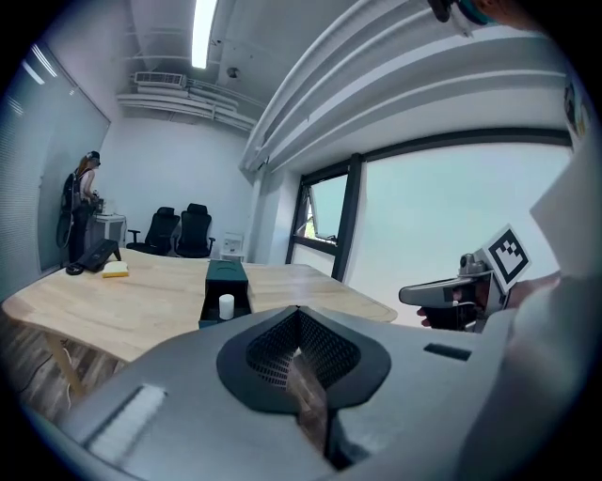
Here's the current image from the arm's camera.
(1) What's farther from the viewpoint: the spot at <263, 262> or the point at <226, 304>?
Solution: The spot at <263, 262>
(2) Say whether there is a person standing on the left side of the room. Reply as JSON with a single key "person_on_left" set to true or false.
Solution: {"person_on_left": true}
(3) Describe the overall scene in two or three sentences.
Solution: This is a wide, fisheye view of an office-like room with a light wooden table, office chairs by the far wall and windows along the right. A person wearing a cap stands on the left, and a dark open box sits on the table. Grey gripper hardware fills the foreground, and another gripper with a black-and-white square marker is held at the right.
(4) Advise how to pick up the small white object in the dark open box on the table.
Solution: Grip its sides gently and lift straight up.
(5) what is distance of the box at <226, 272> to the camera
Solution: 51.5cm
